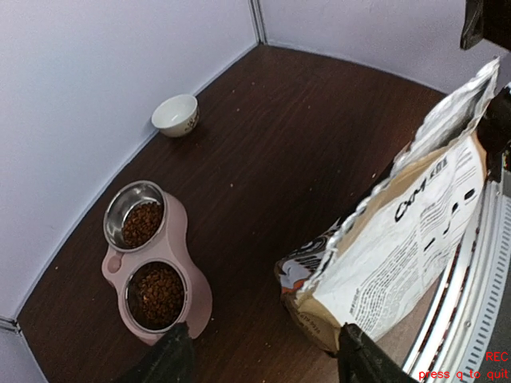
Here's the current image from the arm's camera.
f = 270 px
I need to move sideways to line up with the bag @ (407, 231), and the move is 11 cm to the right.
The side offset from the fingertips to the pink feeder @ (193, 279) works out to 11 cm to the left.
